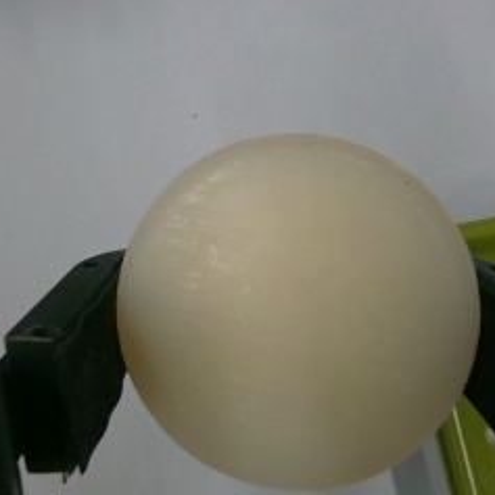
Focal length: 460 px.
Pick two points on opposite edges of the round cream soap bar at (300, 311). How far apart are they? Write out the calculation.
Real size ≈ 6.2 cm
Edges: (118, 311), (477, 311)
Apparent size = 477 - 118 = 359 px
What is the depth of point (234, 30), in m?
0.227
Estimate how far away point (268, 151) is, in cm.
7.6
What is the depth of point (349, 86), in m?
0.220
